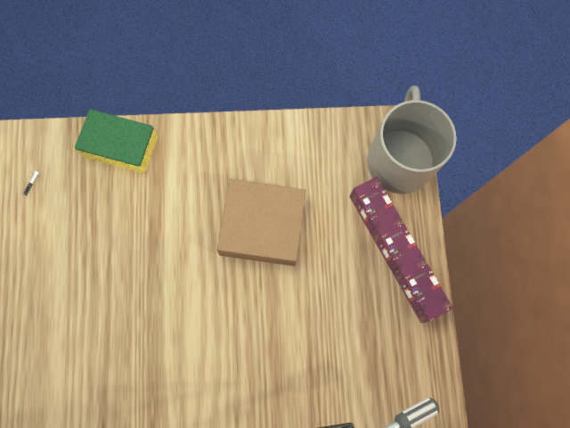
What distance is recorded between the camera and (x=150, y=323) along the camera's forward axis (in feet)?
2.297

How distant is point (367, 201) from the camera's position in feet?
2.310

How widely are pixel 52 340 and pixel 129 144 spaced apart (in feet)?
0.864

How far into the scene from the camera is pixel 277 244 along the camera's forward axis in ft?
2.252

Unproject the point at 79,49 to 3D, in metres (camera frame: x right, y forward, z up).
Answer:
(-0.613, 1.665, 0.491)

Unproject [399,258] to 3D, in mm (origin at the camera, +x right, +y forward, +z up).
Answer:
(141, 688, -54)

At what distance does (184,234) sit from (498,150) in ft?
3.906

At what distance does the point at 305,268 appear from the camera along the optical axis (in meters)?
0.722

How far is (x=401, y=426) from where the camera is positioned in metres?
0.563

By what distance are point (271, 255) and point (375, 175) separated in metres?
0.179

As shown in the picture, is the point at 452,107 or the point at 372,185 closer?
the point at 372,185

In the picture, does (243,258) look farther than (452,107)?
No

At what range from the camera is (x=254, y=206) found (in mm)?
697

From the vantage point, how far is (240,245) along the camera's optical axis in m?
0.685

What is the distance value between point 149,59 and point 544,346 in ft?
4.259

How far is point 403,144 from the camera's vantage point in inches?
30.05
